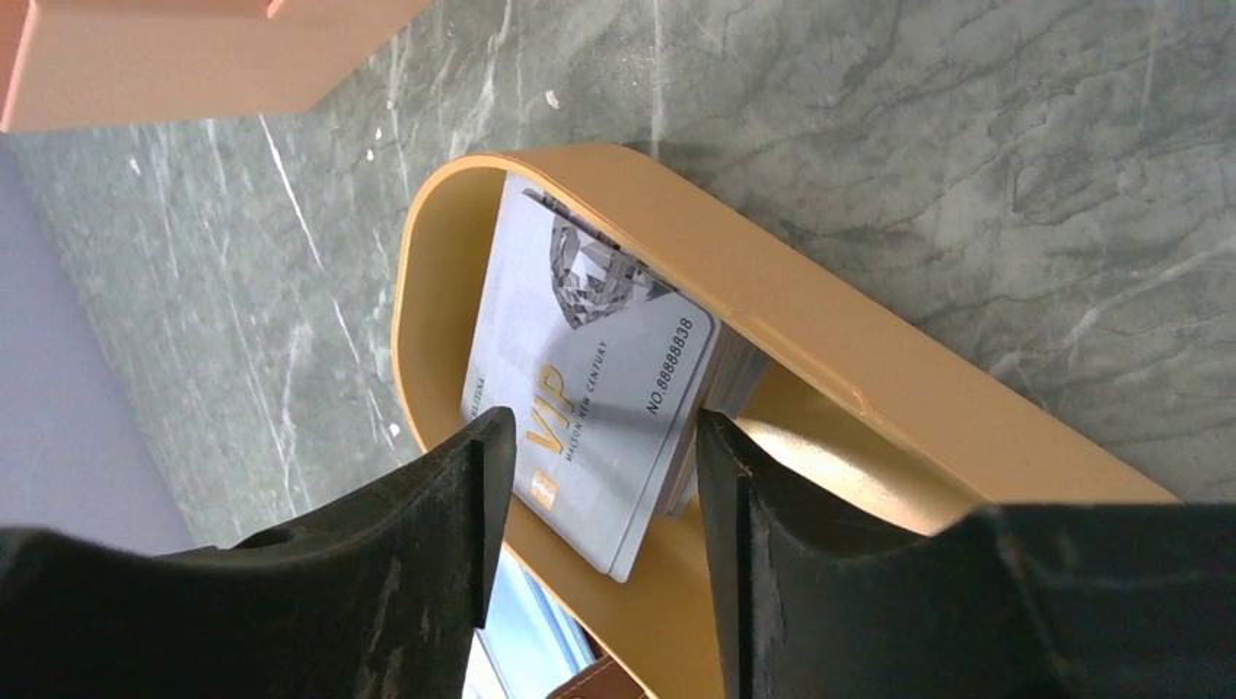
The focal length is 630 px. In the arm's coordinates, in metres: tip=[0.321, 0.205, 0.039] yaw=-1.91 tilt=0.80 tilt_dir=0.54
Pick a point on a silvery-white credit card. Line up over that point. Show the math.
Silvery-white credit card: at (593, 341)
Spot straight below the gripper: (605, 425)
Gap right in the image ≈ 0.001 m
Gap up in the image ≈ 0.022 m
Image right, in the arm's axes = (cos(yaw), sin(yaw)) = (cos(-1.91), sin(-1.91)) = (-0.333, -0.943)
Image up, in the arm's axes = (-sin(yaw), cos(yaw)) = (0.943, -0.333)
Move = gap right · image right + gap up · image up = 0.001 · (-0.333, -0.943) + 0.022 · (0.943, -0.333) = (0.020, -0.008) m
New position = tip + move = (0.321, 0.205) + (0.020, -0.008) = (0.341, 0.197) m
Length of the move = √(0.020² + (-0.008)²) = 0.022 m
Lined up already (within 0.02 m)? 0.022 ≥ 0.02, so no
